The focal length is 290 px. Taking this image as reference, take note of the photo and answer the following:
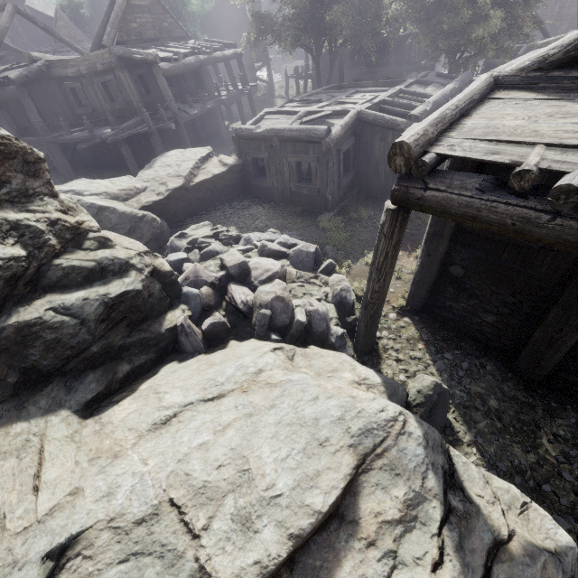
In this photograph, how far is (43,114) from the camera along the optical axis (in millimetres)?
17469

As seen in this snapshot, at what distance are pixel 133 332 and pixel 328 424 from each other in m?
4.23

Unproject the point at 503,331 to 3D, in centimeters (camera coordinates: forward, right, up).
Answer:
(613, 455, -91)

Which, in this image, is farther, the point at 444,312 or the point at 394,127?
the point at 394,127

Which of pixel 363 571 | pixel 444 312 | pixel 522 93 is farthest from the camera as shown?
pixel 444 312

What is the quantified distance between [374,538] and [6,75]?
24030 millimetres

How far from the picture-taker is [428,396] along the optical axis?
17.1ft

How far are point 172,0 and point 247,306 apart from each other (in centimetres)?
3424

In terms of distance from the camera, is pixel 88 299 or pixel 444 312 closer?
pixel 88 299

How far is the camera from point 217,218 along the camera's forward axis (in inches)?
487

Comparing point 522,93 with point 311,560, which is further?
point 522,93

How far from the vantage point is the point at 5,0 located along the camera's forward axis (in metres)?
17.8

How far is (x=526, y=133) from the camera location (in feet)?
11.2

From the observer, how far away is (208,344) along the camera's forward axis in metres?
6.32

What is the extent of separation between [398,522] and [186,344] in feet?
15.2

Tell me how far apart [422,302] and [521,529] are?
4.55 meters

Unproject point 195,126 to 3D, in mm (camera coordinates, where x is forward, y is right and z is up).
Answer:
(20375, -6590, 11429)

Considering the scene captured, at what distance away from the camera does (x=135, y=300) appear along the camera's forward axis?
5.54 meters

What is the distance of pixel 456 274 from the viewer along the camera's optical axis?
6301 millimetres

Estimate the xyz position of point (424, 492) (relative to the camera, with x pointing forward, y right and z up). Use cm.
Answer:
(344, 162, -242)

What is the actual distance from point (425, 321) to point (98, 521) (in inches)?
277

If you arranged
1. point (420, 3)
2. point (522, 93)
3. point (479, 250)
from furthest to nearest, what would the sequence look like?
point (420, 3) > point (479, 250) > point (522, 93)

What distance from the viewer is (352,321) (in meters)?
6.79
